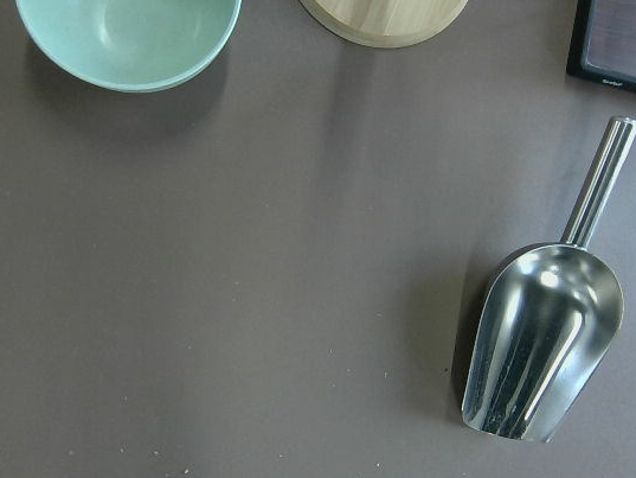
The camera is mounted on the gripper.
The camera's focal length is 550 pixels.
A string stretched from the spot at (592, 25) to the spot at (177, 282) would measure 37.1 cm.
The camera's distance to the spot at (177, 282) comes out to 38.0 cm.
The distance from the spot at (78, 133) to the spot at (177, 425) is 21.1 cm.
